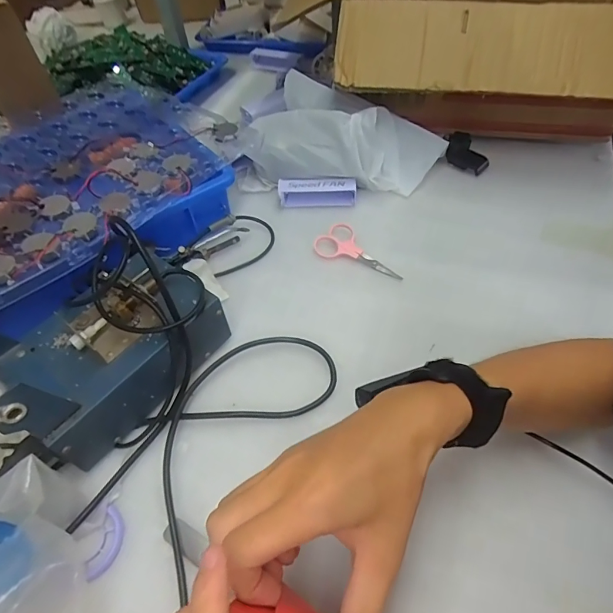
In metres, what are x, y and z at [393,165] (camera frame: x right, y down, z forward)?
(0.114, -0.186, 0.565)

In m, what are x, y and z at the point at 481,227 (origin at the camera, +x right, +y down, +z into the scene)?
(0.219, -0.099, 0.537)

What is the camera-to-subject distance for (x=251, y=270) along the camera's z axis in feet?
1.666

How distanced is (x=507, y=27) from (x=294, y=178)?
1.037 ft

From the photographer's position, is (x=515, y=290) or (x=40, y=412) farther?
(x=515, y=290)

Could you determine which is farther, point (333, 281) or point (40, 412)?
point (333, 281)

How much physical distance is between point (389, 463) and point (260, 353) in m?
0.226

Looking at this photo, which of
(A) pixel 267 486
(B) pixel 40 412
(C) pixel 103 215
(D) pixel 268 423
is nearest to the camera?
(A) pixel 267 486

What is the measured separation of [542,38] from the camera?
1.779 ft

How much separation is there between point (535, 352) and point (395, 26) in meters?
0.447

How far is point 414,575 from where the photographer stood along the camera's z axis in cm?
33.1

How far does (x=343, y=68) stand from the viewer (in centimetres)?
52.1

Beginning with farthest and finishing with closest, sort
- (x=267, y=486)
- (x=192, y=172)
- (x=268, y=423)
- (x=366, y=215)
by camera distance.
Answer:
(x=366, y=215), (x=192, y=172), (x=268, y=423), (x=267, y=486)

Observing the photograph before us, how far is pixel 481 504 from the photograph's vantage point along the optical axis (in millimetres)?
341

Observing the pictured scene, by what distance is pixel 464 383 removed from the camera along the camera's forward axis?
27.9 cm

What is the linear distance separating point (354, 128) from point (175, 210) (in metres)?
0.241

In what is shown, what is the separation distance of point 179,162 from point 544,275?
1.391 ft

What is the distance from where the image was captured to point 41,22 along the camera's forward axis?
2.703ft

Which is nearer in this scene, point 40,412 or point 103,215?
point 40,412

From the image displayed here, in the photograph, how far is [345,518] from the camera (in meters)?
0.213

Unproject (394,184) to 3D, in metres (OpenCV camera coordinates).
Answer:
(0.117, -0.163, 0.571)

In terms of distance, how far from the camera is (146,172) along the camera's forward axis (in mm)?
482

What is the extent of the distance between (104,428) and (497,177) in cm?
57.0
